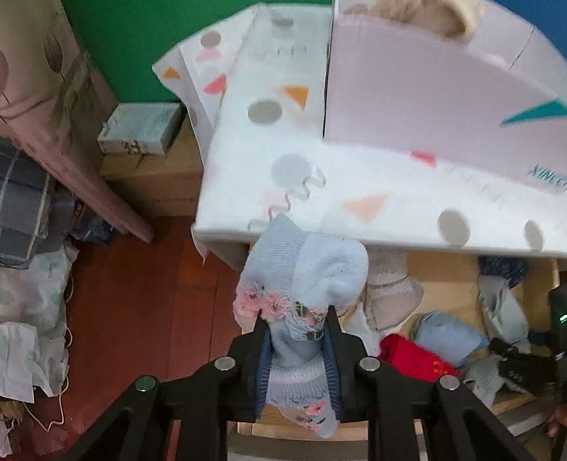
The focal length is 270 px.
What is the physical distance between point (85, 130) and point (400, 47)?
55.2cm

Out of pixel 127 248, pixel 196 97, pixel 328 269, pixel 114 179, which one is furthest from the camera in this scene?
pixel 127 248

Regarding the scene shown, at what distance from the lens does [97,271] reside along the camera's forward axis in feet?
2.192

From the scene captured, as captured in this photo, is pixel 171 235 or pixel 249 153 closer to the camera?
pixel 249 153

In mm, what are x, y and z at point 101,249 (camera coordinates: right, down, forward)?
(-575, 53, 690)

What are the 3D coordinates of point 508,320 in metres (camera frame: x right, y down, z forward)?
(0.281, 0.111, 0.227)

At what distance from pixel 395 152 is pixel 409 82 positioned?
2.91 inches

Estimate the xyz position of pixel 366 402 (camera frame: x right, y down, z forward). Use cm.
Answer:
(2.3, 4.9, 6.2)

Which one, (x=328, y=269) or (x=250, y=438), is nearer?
(x=328, y=269)

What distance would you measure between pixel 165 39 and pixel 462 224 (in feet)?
1.821

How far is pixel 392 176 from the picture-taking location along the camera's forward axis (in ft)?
0.641

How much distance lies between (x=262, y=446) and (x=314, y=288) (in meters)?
0.175

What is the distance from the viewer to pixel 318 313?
0.109 meters

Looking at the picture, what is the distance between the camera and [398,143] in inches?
7.78

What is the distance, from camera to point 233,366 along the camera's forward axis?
0.245ft

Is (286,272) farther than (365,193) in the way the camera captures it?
No

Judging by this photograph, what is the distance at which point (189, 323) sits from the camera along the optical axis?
60.5 cm

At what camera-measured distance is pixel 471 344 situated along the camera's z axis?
0.224 meters

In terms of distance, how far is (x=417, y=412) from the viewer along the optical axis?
5.7 cm

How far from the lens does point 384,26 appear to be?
4.12 inches

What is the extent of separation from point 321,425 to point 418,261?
0.261 meters

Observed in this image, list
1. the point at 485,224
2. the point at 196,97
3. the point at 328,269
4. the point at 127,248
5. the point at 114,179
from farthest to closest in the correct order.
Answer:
the point at 127,248 → the point at 114,179 → the point at 196,97 → the point at 485,224 → the point at 328,269

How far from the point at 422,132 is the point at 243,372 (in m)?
0.202
